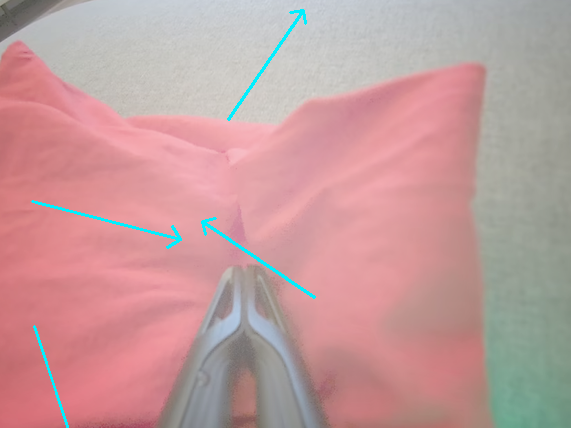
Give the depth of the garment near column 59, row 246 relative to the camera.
approx. 10.3 cm
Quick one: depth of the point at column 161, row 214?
approx. 11.0 cm
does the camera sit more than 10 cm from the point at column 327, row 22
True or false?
true
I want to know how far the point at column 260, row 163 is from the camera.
approx. 10.7 cm
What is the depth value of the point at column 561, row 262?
approx. 9.5 cm
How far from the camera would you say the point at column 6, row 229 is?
approx. 10.6 cm
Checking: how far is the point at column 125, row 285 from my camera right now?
approx. 9.5 cm
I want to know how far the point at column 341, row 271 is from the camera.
approx. 8.8 cm
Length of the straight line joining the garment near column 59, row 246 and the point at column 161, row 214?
approx. 3.5 cm
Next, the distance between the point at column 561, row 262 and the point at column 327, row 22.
approx. 16.0 cm
